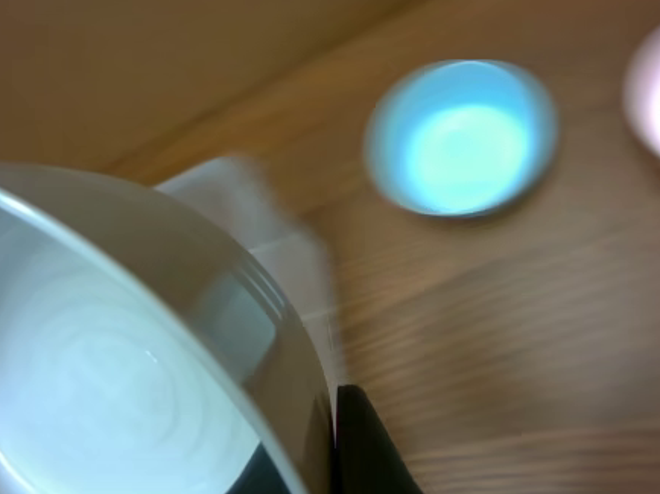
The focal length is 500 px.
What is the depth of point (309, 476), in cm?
6.2
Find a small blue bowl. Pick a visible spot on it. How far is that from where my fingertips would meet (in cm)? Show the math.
Where the fingertips would meet: at (321, 414), depth ≈ 9.5 cm
Small blue bowl: at (464, 120), depth ≈ 39.8 cm
Ahead = object depth - fingertip depth = 39.8 - 9.5 = 30.3 cm
Right of the fingertips ≈ 11.5 cm
Down from the fingertips ≈ -12.6 cm
Straight-line distance = √(ahead² + right² + down²) = √(30.3² + 11.5² + (-12.6)²) = 34.8 cm
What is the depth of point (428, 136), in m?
0.408
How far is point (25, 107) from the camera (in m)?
0.481
